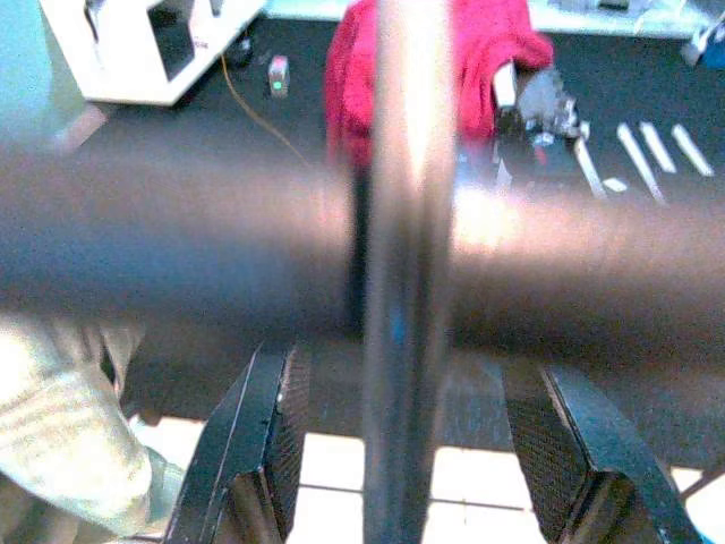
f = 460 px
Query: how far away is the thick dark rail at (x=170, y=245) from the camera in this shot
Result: approx. 6.5 cm
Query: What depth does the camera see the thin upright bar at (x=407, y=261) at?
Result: approx. 6.0 cm
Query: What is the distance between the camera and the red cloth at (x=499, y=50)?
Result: approx. 109.2 cm
